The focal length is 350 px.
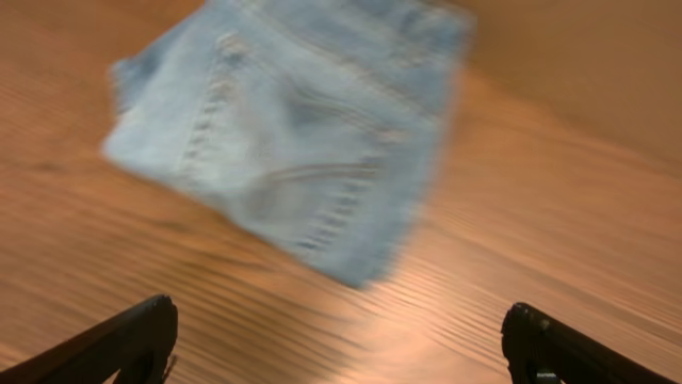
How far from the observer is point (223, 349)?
9.78 inches

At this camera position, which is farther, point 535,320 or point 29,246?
point 29,246

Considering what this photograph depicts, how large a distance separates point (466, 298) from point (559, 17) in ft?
1.060

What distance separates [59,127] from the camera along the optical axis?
0.921 ft

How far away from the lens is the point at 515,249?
0.294m

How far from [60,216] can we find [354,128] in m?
0.234

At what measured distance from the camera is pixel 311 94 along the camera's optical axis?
25.5cm

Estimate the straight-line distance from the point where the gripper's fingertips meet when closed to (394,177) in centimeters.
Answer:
16.1

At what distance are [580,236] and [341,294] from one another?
0.218 m

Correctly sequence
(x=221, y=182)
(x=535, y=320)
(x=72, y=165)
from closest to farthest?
(x=535, y=320) → (x=221, y=182) → (x=72, y=165)

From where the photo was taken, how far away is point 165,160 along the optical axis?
0.238 meters

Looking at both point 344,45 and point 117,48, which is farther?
point 117,48

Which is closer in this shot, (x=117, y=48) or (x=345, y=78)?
(x=345, y=78)

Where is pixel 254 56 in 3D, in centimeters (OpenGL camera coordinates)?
(-6.4, 9.9, -24.9)

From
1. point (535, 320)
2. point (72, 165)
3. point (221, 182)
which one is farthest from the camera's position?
point (72, 165)

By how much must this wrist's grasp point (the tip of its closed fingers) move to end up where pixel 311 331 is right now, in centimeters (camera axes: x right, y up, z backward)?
(-2.2, -6.9, -16.3)

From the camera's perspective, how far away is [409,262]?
0.921 ft

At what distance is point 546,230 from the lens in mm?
302

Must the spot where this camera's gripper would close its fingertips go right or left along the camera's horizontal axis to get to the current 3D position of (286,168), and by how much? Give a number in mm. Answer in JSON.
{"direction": "left", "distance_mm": 40}

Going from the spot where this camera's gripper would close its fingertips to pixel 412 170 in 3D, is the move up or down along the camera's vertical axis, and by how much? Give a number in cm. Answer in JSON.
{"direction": "up", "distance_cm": 5.0}

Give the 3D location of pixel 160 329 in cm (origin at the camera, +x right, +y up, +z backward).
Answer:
(-4.7, -3.5, -8.8)

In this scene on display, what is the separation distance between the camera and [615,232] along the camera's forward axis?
0.309m

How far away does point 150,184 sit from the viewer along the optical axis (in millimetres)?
276

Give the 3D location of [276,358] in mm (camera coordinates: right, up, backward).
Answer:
(-48, -120, -251)

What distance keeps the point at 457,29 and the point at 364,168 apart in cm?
13.0

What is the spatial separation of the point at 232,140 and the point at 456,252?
0.648ft

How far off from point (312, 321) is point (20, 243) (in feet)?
0.734
